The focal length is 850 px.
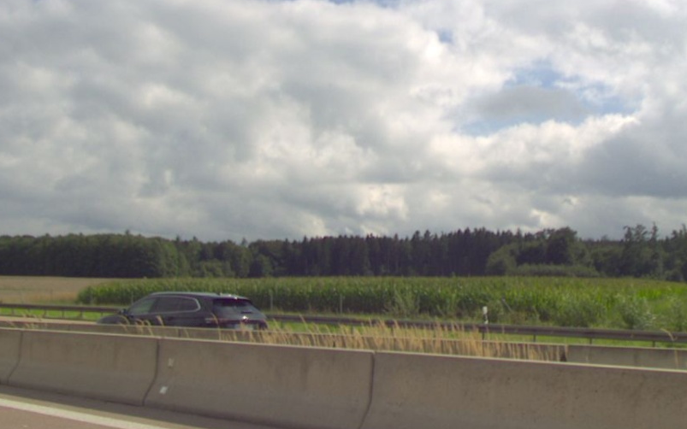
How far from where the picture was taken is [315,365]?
858cm

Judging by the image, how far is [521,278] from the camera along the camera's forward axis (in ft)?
171

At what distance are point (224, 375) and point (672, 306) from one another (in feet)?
93.4

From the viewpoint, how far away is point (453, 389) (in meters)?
7.39

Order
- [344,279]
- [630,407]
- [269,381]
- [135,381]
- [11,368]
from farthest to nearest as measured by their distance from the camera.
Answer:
[344,279] → [11,368] → [135,381] → [269,381] → [630,407]

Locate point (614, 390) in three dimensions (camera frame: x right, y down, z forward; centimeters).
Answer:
(207, 130, 639)

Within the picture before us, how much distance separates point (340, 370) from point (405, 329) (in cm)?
81

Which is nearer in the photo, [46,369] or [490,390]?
[490,390]

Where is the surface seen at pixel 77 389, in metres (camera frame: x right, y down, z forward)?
(-3.51, 2.25, 11.25)

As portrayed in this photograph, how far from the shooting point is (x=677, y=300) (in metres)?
33.8

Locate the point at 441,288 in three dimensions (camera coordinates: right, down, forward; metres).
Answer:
(5.94, 4.36, 51.16)

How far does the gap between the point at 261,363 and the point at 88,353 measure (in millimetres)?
3434

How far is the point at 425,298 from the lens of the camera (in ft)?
168

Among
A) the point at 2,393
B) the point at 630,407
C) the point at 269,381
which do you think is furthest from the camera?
the point at 2,393

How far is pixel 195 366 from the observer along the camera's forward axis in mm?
9839

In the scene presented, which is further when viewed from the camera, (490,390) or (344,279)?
(344,279)

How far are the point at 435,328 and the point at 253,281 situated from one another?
6009 cm

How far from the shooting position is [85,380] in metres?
11.2

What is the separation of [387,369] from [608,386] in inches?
86.4

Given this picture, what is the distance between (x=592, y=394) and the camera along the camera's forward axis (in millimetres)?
6492

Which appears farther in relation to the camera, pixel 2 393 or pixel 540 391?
pixel 2 393

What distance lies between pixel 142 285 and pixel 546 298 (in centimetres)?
4027

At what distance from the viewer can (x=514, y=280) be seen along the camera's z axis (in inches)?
2054
